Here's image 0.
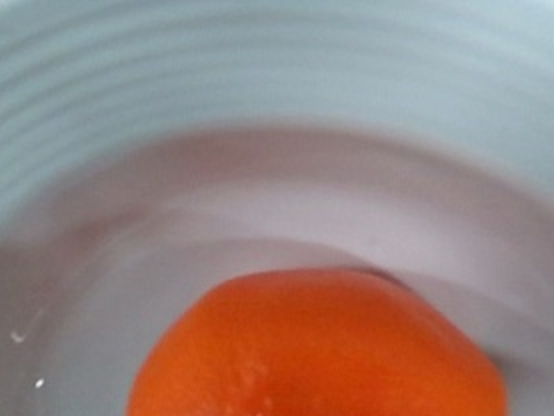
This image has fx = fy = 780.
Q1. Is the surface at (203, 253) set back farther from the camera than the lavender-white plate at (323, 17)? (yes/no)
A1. yes

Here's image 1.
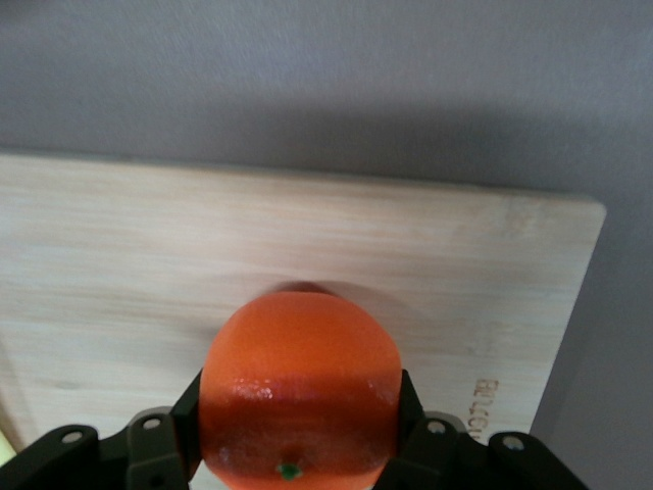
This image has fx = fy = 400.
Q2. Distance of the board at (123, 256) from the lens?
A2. 161 mm

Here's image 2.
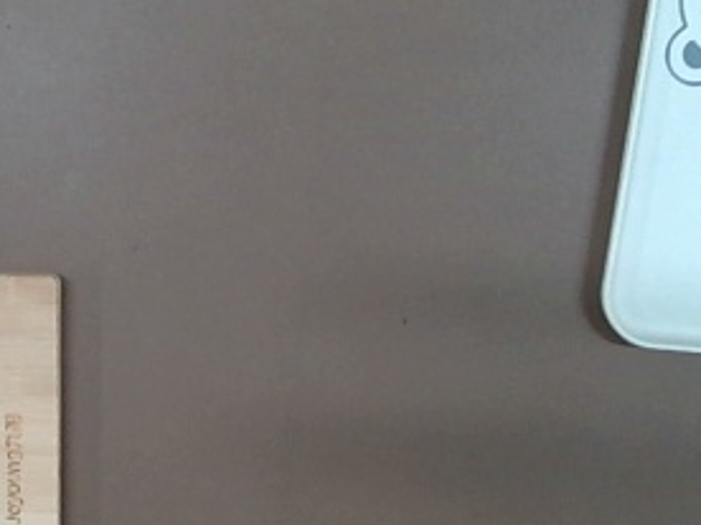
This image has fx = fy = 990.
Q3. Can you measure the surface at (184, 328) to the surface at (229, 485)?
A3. 103 mm

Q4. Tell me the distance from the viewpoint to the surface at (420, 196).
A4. 600 mm

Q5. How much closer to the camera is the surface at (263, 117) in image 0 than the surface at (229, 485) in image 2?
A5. 457 mm

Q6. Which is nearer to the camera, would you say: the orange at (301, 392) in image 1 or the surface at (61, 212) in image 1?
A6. the orange at (301, 392) in image 1

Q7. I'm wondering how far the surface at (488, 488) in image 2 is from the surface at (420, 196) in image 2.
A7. 187 mm

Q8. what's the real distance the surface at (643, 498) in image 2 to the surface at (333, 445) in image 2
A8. 197 mm

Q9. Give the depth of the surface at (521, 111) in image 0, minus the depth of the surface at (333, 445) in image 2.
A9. -476 mm

